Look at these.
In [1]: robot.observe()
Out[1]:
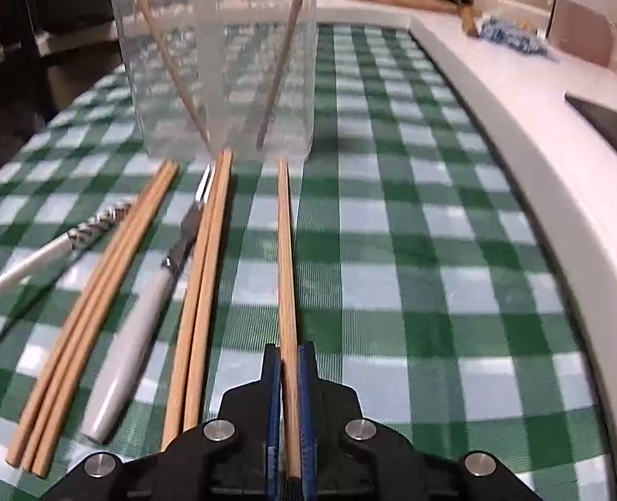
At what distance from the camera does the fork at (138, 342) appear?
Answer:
Estimated at 6.5 inches.
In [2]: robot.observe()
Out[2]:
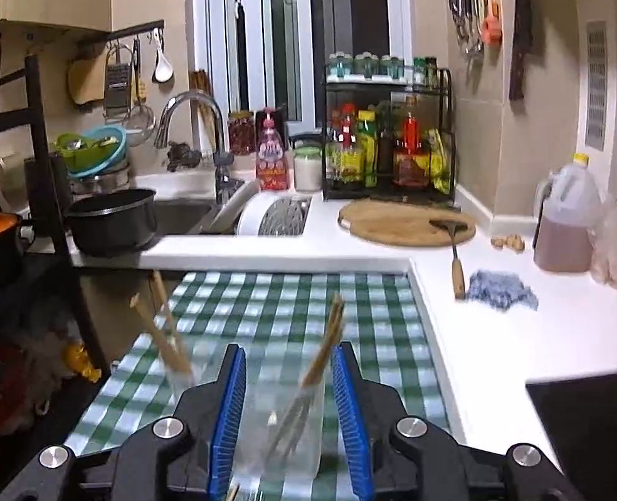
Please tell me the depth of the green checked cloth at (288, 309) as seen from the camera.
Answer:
It's about 27.3 inches away.
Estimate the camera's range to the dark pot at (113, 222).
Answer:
Around 29.3 inches.
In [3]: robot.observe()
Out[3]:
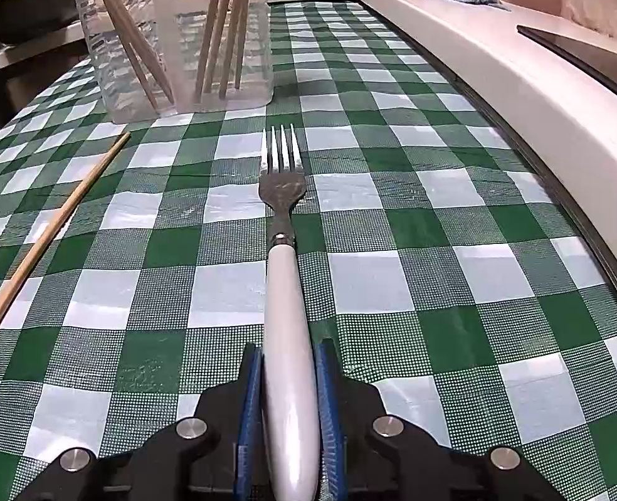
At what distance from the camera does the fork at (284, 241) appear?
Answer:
Estimated at 6.5 inches.
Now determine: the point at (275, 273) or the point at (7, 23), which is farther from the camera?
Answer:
That would be the point at (7, 23).
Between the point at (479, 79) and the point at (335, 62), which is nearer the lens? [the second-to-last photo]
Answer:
That's the point at (479, 79).
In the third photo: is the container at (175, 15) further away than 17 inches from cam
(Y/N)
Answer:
N
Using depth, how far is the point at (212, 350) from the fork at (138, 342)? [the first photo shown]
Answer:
About 1.4 inches apart.
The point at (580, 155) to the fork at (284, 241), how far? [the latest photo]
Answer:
Looks like 6.0 inches.
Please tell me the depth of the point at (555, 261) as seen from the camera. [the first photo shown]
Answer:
8.5 inches or so.
